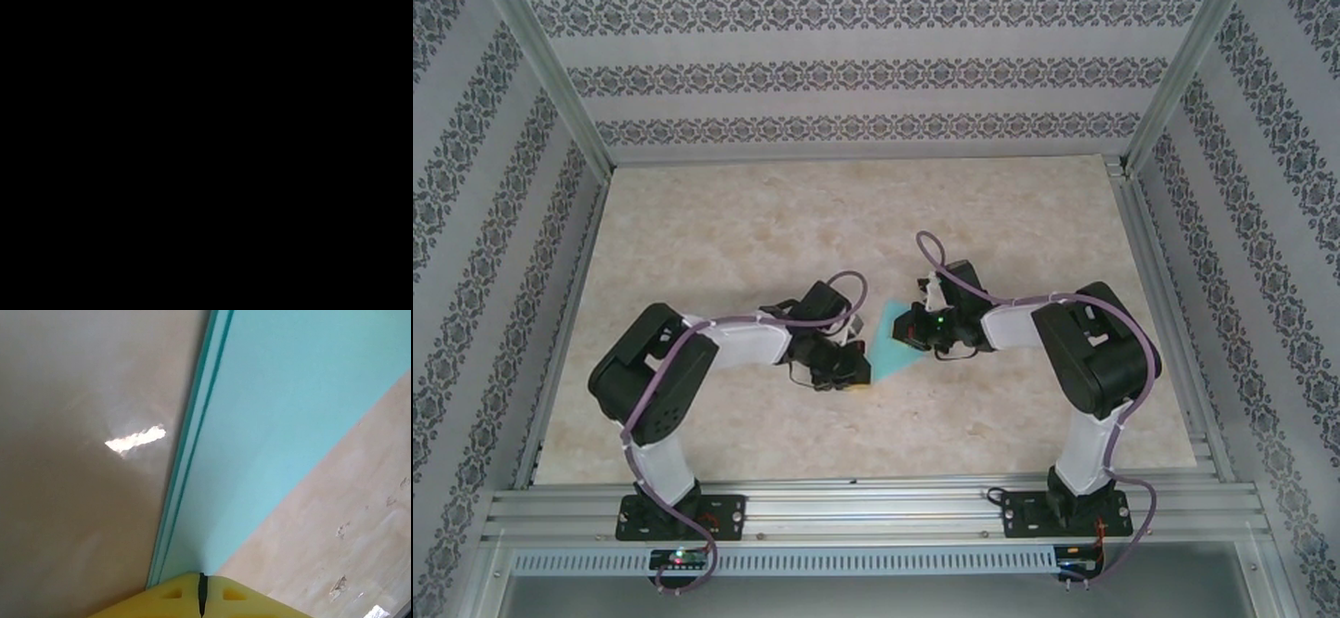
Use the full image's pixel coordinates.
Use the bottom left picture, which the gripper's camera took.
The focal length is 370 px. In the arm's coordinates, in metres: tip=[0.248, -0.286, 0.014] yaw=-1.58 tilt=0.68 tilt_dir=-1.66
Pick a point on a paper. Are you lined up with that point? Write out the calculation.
Paper: pixel (307, 394)
Where the gripper would land, going straight down: (195, 588)
Error right in the image ≈ 0.035 m
Error up in the image ≈ 0.046 m
Image right, in the arm's axes = (cos(yaw), sin(yaw)) = (cos(-1.58), sin(-1.58)) = (-0.009, -1.000)
Image up, in the arm's axes = (-sin(yaw), cos(yaw)) = (1.000, -0.009)
Move = error right × image right + error up × image up = 0.035 × (-0.009, -1.000) + 0.046 × (1.000, -0.009) = (0.046, -0.035) m
New position = tip + move = (0.248, -0.286) + (0.046, -0.035) = (0.294, -0.321) m
Distance to move = √(0.046² + (-0.035)²) = 0.058 m
Lined up (within 0.02 m)? 0.058 ≥ 0.02, so no
